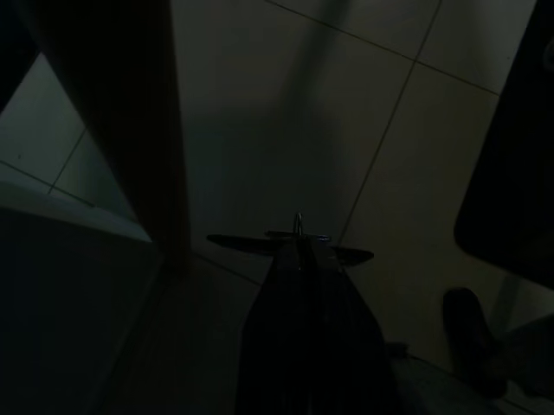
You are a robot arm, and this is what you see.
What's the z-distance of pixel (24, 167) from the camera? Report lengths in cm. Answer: 72.8 centimeters
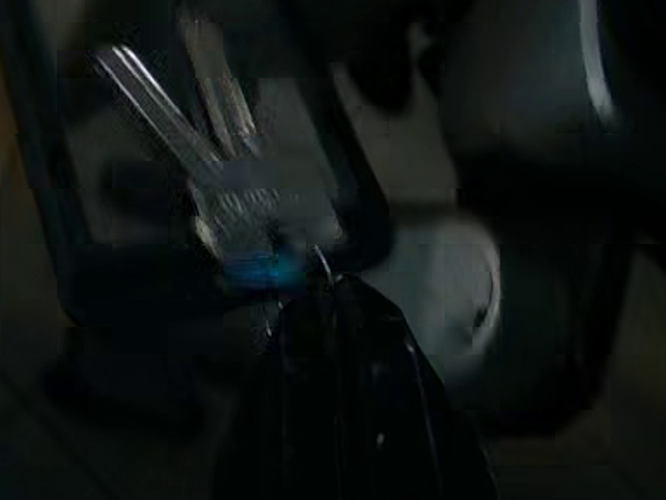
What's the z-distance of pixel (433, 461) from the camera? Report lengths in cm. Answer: 7.4 centimeters
